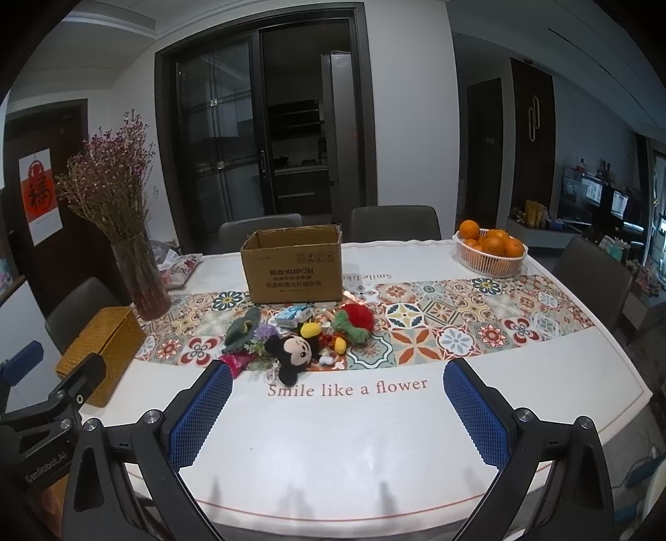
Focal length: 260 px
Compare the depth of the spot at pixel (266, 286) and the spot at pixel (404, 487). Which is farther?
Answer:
That's the spot at pixel (266, 286).
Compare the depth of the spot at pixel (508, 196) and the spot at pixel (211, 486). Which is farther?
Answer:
That's the spot at pixel (508, 196).
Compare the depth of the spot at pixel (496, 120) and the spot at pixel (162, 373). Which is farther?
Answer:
That's the spot at pixel (496, 120).
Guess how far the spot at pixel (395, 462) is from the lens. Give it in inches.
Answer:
11.5 inches from the camera.
